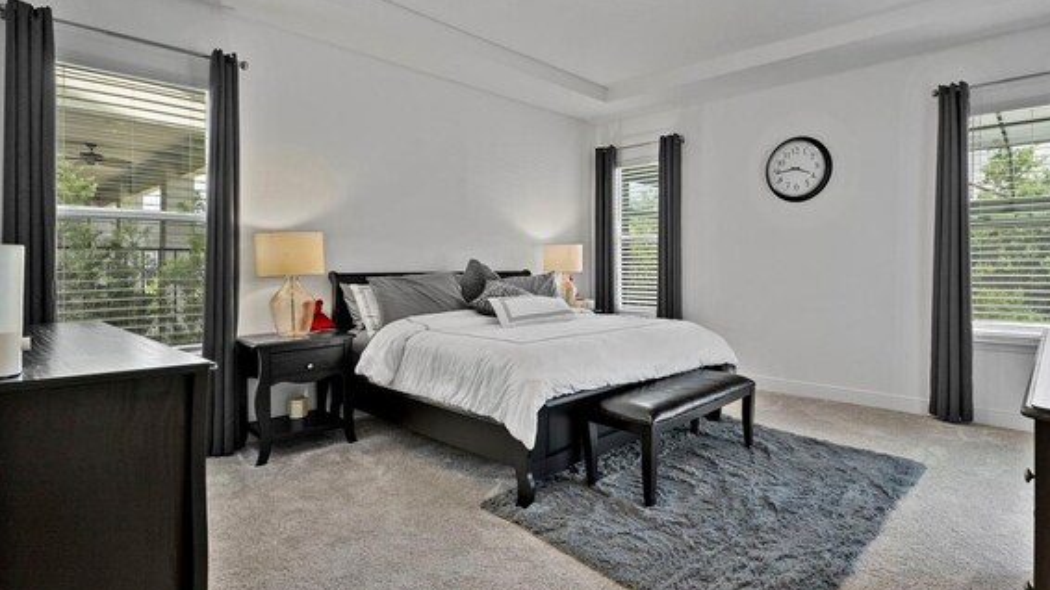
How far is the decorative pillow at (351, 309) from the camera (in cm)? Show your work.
Opposite edges: (344, 282), (357, 331)
True span ~ 35.3 cm
Apparent span = sqrt((357 - 344)**2 + (331 - 282)**2) = 51 px
Focal length ~ 580 px
Distance from the camera = focal length * true span / apparent span = 580 * 35.3 / 51 = 401.5 cm
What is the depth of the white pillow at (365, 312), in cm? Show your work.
Opposite edges: (354, 283), (372, 335)
True span ~ 36.7 cm
Apparent span = sqrt((372 - 354)**2 + (335 - 283)**2) = 55 px
Distance from the camera = focal length * true span / apparent span = 580 * 36.7 / 55 = 387.0 cm
